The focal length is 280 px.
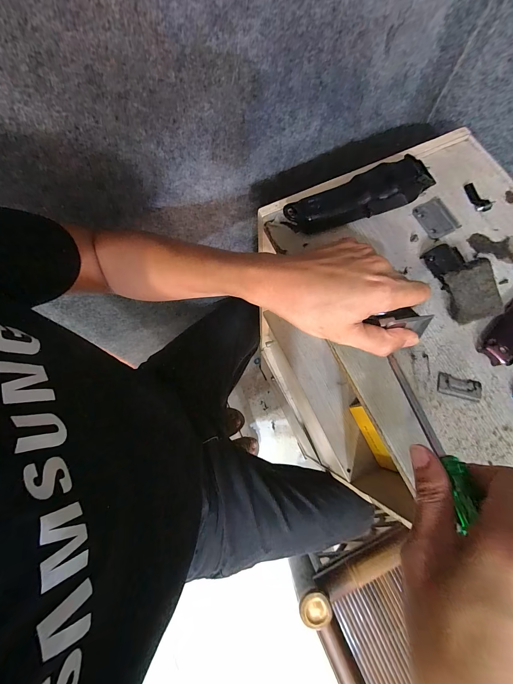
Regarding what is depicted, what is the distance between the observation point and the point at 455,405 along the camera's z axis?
10.90 inches

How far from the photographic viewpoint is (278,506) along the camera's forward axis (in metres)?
0.549

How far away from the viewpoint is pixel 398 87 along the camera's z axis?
450 millimetres

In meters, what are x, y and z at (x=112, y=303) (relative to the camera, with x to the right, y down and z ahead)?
(-0.309, -0.080, 0.603)

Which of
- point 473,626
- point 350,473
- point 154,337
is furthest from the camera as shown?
point 154,337

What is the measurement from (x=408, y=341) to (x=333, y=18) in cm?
38.0

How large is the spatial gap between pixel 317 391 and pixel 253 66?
0.492m

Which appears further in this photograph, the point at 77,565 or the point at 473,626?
the point at 77,565

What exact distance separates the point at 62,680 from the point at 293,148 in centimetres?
62.0

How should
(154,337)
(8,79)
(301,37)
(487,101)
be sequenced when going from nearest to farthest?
(8,79), (301,37), (487,101), (154,337)

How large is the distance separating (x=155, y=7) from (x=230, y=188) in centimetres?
22.0

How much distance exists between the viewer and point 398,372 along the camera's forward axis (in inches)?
9.64

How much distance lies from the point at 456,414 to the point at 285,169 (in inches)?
17.69

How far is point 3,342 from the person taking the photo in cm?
21.4

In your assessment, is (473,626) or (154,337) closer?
(473,626)

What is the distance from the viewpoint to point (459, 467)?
0.185 m

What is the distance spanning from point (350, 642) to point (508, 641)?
859 millimetres

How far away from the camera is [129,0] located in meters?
0.249

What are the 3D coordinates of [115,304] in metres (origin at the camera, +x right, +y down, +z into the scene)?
(-0.306, -0.080, 0.609)

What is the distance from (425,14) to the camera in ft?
1.222

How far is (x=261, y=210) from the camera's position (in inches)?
13.43

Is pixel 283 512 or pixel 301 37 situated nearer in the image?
pixel 301 37

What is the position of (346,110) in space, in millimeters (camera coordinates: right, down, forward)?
(140, -357, 445)
